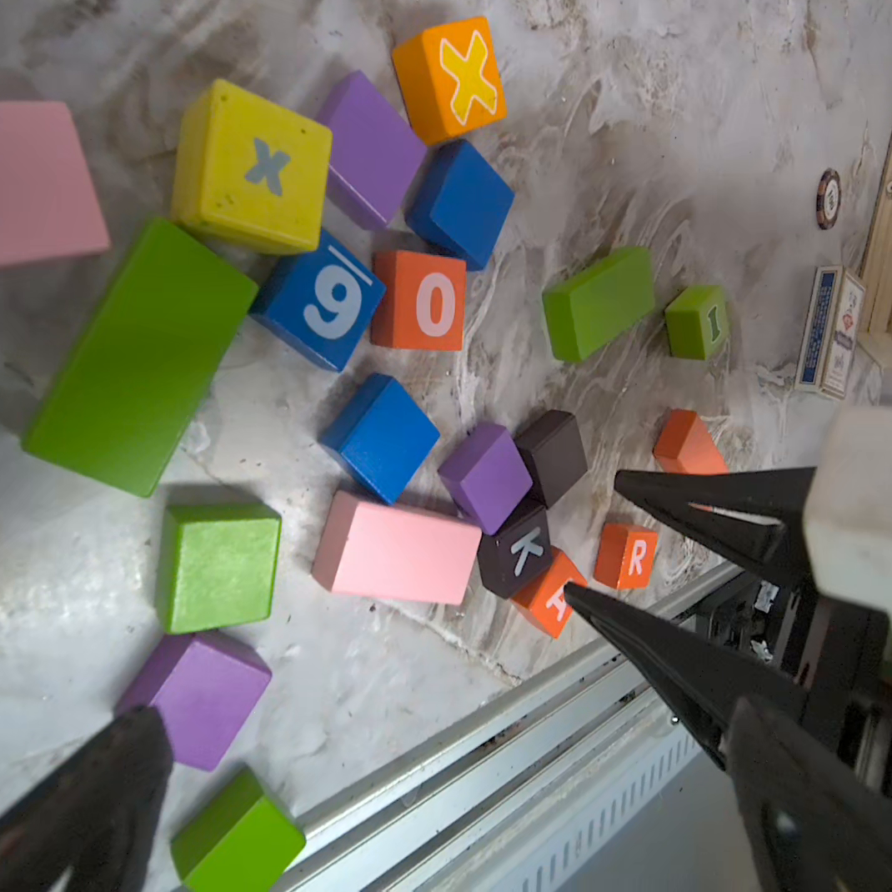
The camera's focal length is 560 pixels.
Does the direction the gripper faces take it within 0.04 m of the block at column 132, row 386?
no
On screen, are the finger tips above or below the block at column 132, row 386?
below
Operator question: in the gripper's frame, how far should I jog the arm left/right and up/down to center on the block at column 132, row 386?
left: 0.077 m and up: 0.030 m
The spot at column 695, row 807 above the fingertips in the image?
no
